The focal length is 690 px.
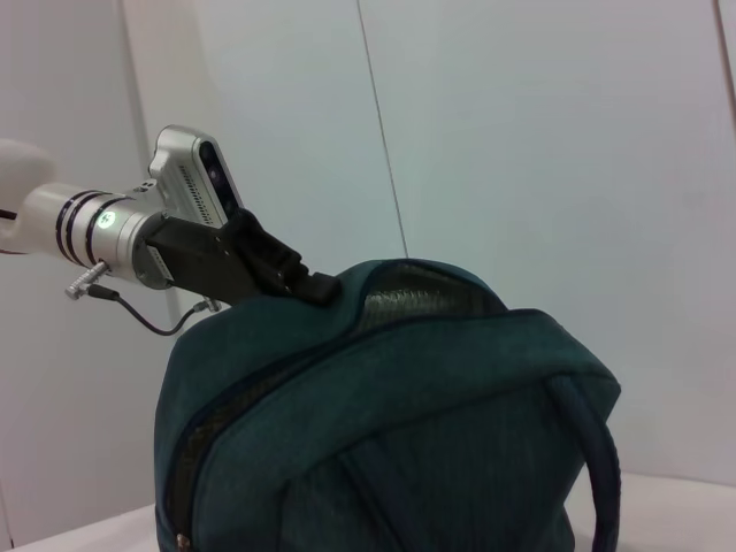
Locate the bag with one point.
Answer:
[403,437]

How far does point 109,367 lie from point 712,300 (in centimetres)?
115.9

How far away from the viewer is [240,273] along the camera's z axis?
414mm

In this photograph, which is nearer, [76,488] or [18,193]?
[18,193]

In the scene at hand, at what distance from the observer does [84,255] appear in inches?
19.74

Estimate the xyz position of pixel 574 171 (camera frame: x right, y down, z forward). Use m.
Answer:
(0.170, -0.091, 0.598)

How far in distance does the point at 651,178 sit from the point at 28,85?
122.9 cm

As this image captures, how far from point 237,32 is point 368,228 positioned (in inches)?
15.76

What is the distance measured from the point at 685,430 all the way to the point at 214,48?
87.1cm

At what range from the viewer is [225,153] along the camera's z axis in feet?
3.65

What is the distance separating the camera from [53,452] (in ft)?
4.30

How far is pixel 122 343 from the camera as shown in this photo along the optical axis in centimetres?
139.1

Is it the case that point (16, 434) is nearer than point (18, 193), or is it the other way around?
point (18, 193)

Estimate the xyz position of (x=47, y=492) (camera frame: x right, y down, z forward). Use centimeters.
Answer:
(-60.7, 39.6, 130.0)

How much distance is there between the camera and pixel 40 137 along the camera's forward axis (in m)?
1.35

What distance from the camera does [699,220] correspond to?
0.52 meters

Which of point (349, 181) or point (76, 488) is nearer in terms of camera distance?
point (349, 181)

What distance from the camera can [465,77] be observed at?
68.0 cm
